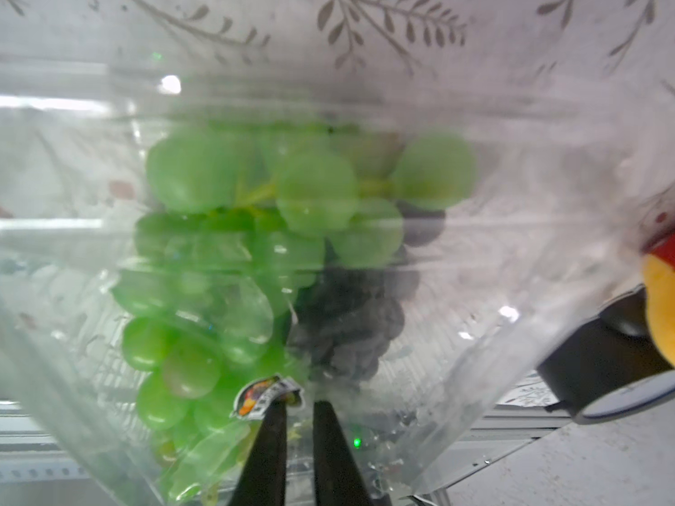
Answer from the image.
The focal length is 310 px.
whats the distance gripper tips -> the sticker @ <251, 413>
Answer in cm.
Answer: roughly 1.9 centimeters
